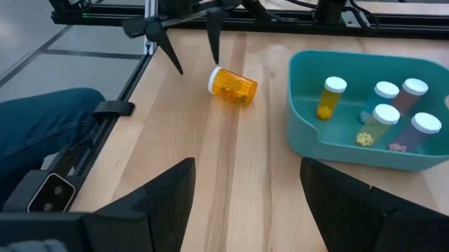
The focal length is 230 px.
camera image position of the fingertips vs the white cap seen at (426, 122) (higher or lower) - lower
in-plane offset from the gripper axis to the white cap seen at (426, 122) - right 0.212 metres; down 0.028 metres
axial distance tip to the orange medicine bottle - 0.251 metres
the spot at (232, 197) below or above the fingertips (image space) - below
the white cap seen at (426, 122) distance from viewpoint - 0.250 metres
